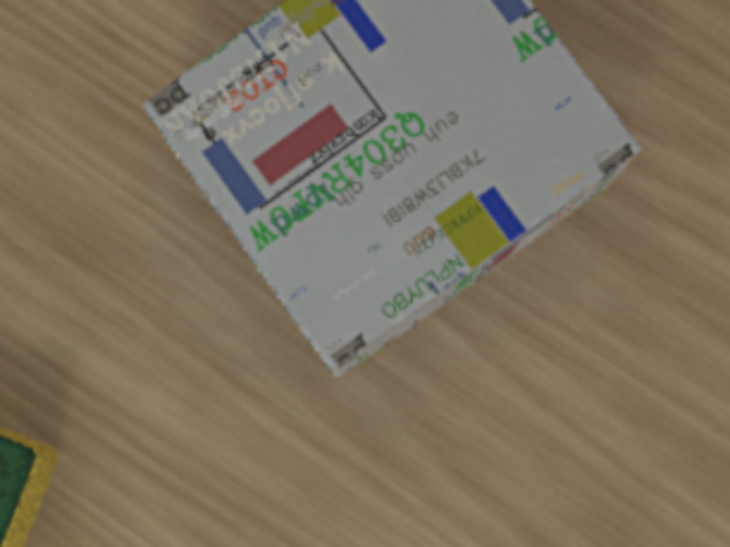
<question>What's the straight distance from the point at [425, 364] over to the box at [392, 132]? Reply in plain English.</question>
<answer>The segment joining the point at [425, 364] and the box at [392, 132] has a length of 0.077 metres.</answer>
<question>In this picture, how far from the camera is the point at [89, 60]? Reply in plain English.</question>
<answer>From the viewpoint of this photo, the point at [89, 60] is 0.384 metres away.</answer>
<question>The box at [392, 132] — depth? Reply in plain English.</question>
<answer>The distance between the camera and the box at [392, 132] comes out to 0.327 metres.</answer>
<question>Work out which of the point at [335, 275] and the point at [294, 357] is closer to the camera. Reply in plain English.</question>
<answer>Between the point at [335, 275] and the point at [294, 357], the one closer to the camera is the point at [335, 275].</answer>
